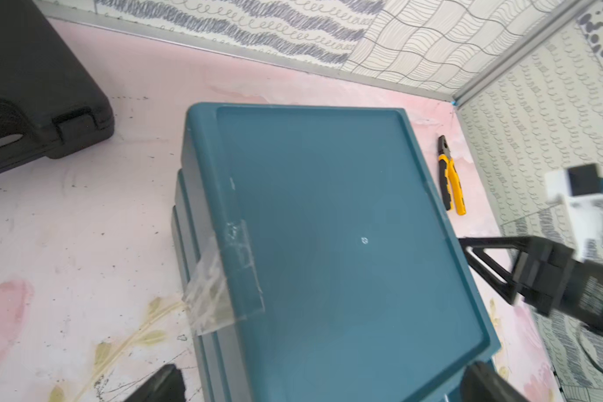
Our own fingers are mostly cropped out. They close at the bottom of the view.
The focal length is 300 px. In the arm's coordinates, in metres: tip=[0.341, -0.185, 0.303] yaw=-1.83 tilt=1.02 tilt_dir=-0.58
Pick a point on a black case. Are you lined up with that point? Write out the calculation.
Black case: at (6, 98)
Where the gripper would land, going straight down: (269, 378)
Gap right in the image: about -0.218 m
Gap up in the image: about 0.209 m
Image right, in the arm's axes = (cos(yaw), sin(yaw)) = (cos(-1.83), sin(-1.83)) = (-0.256, -0.967)
Image up, in the arm's axes = (-sin(yaw), cos(yaw)) = (0.967, -0.256)
Move = gap right * image right + gap up * image up = -0.218 * (-0.256, -0.967) + 0.209 * (0.967, -0.256) = (0.258, 0.157) m
Goal = tip + move = (0.341, -0.185) + (0.258, 0.157) = (0.599, -0.028) m
Distance to move = sqrt(0.258^2 + 0.157^2) = 0.302 m
Lined up (within 0.02 m)? 0.302 >= 0.02, so no
